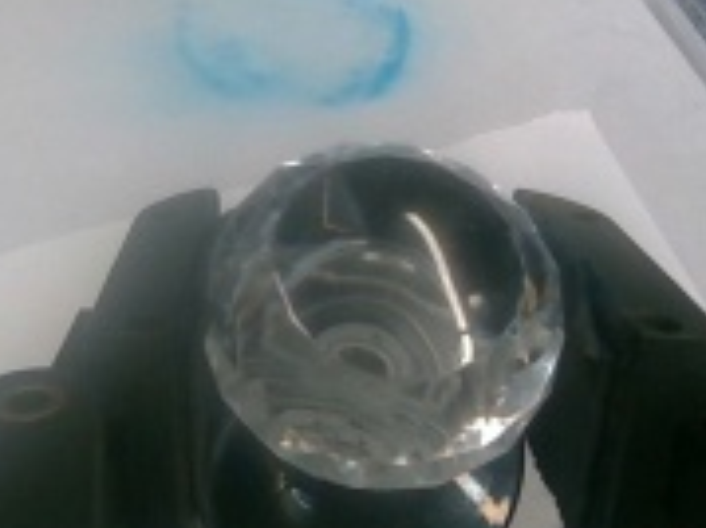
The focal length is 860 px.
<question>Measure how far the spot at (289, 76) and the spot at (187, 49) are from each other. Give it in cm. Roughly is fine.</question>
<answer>2 centimeters</answer>
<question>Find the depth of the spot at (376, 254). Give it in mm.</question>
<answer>89 millimeters</answer>
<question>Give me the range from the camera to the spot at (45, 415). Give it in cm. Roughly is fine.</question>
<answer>7 centimeters</answer>
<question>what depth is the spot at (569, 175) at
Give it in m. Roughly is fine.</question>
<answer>0.17 meters</answer>
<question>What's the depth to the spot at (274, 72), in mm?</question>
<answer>172 millimeters</answer>
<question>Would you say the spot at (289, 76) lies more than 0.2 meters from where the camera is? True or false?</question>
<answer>False</answer>
